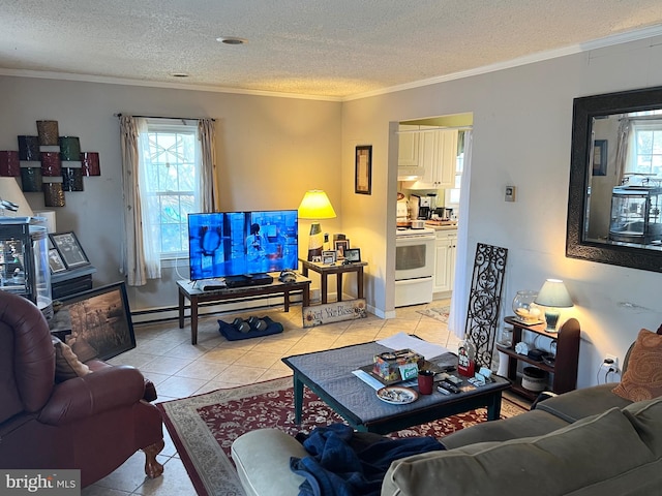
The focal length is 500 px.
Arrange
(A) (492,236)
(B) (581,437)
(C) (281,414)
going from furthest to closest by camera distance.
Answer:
(A) (492,236) → (C) (281,414) → (B) (581,437)

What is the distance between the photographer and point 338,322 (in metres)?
5.36

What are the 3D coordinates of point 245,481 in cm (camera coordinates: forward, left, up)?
(158, 27, -73)

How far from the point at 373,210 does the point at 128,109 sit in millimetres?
2702

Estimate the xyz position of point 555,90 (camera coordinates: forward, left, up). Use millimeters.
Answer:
(3506, -1563, 1096)

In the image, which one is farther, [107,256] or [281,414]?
[107,256]

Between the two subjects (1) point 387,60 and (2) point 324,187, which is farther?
(2) point 324,187

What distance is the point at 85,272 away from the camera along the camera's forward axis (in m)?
4.48

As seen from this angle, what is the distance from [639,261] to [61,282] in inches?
169

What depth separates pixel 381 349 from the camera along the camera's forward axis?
324cm

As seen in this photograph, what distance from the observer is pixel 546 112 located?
3584 mm

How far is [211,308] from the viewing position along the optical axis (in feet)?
18.3

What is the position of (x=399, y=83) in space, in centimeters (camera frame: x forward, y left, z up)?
(492, -67, 161)

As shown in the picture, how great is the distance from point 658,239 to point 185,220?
420cm

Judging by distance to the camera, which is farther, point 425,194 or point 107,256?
point 425,194

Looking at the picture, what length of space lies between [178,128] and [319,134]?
1625mm

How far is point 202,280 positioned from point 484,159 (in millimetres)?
2845

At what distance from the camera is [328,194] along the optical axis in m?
6.12

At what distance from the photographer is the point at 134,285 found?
505 cm

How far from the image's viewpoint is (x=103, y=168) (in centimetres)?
486

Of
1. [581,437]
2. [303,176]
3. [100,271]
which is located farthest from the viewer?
[303,176]

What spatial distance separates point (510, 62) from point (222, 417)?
3.29 metres

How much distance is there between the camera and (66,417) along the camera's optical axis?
2.21 metres
